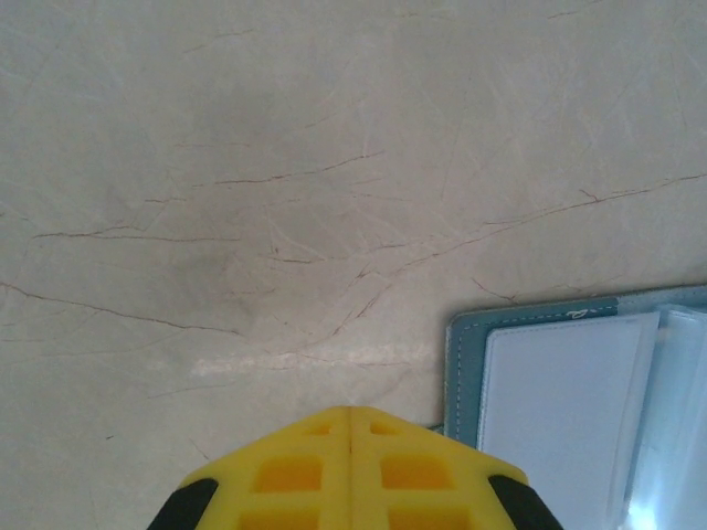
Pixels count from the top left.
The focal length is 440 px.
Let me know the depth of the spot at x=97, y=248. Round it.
11 centimeters

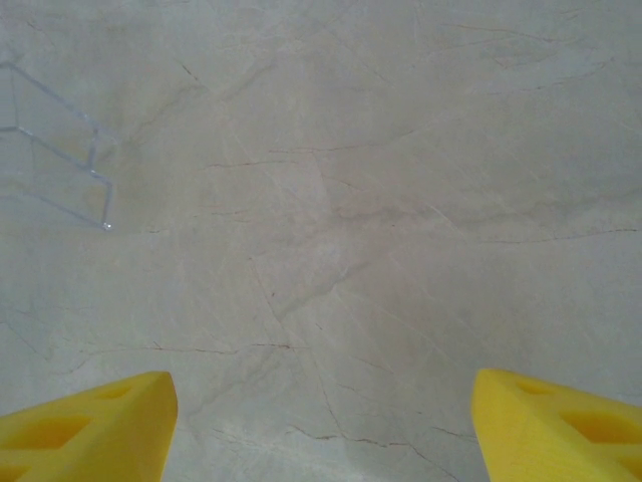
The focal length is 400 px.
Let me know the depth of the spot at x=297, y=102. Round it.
24 centimeters

